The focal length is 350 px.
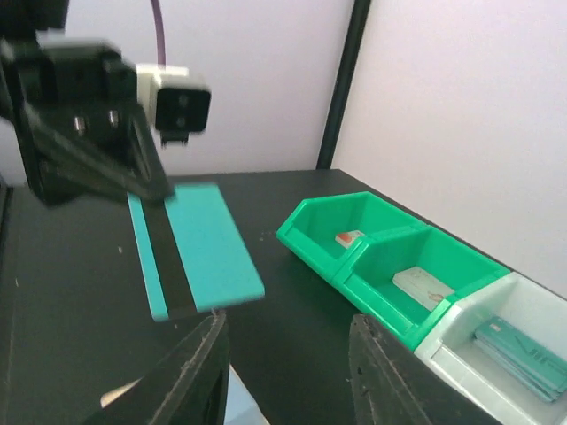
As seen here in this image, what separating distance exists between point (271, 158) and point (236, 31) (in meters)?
0.306

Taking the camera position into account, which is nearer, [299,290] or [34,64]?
[34,64]

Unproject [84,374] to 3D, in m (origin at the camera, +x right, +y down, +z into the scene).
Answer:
(-0.164, 0.136, 0.288)

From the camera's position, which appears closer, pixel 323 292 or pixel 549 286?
pixel 323 292

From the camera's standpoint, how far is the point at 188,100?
0.263 metres

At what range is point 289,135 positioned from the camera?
0.889m

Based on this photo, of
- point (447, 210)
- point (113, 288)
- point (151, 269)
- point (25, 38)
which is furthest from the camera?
point (447, 210)

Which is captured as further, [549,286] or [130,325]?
[549,286]

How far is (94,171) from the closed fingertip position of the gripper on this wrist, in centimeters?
15.2

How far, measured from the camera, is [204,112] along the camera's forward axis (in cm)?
27.5

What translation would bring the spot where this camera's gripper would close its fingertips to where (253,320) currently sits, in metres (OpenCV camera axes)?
(-0.031, 0.084, 0.283)

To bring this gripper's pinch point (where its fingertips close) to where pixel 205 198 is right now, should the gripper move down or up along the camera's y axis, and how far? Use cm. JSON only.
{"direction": "up", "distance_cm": 4.2}

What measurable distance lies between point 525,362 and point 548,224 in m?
0.297

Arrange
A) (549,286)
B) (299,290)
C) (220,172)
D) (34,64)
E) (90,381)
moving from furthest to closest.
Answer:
1. (220,172)
2. (549,286)
3. (299,290)
4. (90,381)
5. (34,64)

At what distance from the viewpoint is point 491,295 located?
36.6cm

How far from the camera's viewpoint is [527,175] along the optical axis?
57.5 cm

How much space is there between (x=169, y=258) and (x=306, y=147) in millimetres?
804

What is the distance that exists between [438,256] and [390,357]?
1.522 feet

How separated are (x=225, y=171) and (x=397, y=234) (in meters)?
0.498

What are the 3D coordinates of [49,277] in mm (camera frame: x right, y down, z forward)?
(-258, 72, 384)

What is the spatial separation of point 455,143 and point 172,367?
731 millimetres

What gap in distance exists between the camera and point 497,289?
0.377 meters

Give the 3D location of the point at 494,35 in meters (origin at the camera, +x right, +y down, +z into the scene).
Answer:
(0.375, -0.311, 0.598)

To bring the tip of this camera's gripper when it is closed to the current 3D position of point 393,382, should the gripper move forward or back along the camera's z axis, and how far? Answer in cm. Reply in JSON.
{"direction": "back", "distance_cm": 3.4}

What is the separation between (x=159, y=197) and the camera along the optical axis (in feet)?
0.631

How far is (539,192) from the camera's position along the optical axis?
563mm

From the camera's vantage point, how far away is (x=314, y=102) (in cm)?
88.1
